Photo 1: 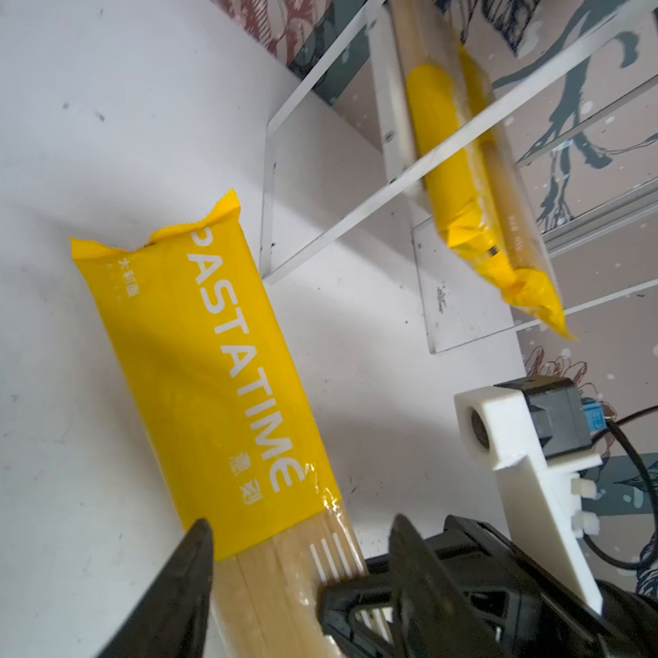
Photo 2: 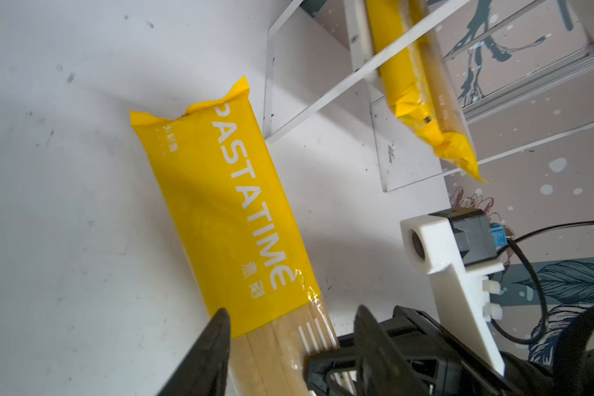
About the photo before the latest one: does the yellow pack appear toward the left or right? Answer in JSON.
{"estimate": "left"}
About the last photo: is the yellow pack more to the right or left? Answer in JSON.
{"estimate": "left"}
